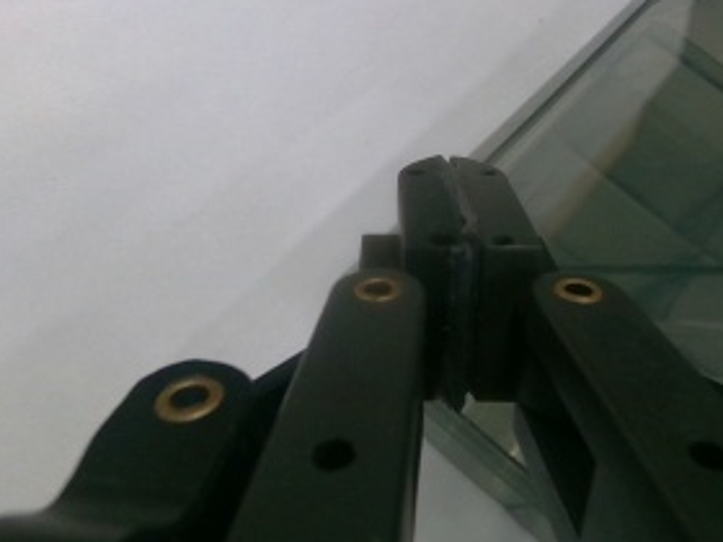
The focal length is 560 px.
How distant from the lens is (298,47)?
9.51 inches

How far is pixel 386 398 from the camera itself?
0.202ft

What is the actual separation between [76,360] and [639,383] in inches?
6.37

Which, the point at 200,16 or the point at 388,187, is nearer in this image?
the point at 388,187

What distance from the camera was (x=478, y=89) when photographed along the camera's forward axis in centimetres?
24.9

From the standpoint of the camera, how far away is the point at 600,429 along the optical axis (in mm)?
59

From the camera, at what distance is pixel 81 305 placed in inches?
7.12

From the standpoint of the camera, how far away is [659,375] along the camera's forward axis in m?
0.062

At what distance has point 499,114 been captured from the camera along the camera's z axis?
9.57 inches

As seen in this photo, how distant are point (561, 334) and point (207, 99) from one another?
19.0 centimetres

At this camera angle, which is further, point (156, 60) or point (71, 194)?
point (156, 60)

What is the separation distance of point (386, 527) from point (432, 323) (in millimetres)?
46

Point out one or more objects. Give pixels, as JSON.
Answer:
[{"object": "clear lid", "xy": [690, 163]}]

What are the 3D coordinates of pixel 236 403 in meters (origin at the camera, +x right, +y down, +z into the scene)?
(-0.014, 0.015, 0.065)

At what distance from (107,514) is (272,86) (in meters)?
0.203

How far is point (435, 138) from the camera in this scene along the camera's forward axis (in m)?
0.231

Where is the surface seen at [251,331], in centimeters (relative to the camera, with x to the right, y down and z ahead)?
(-3.5, 1.9, 18.5)

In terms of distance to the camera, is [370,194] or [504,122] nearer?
[370,194]
